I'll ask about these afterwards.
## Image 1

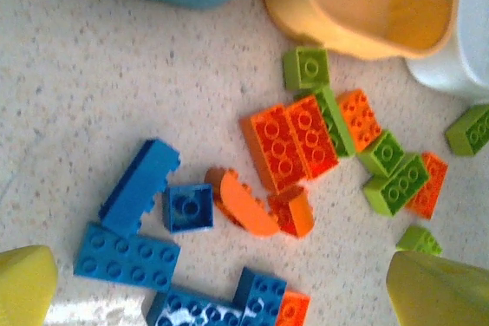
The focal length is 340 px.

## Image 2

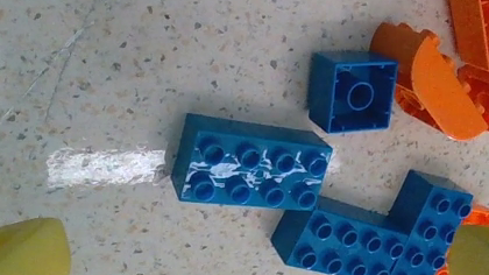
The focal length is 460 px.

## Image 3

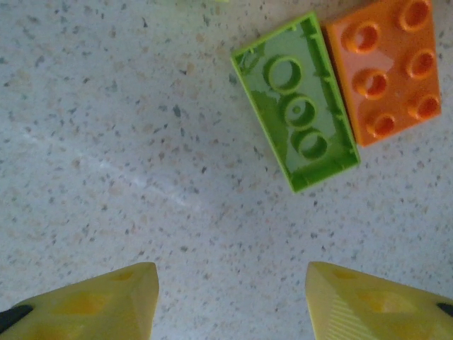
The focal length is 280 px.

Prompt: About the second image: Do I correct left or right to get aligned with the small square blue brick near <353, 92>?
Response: right

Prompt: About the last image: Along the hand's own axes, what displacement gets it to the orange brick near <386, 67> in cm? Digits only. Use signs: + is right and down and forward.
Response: (+5.3, -6.3, +3.4)

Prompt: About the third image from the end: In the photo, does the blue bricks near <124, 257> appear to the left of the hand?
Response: yes

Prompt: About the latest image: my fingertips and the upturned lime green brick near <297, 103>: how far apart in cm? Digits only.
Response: 6.8

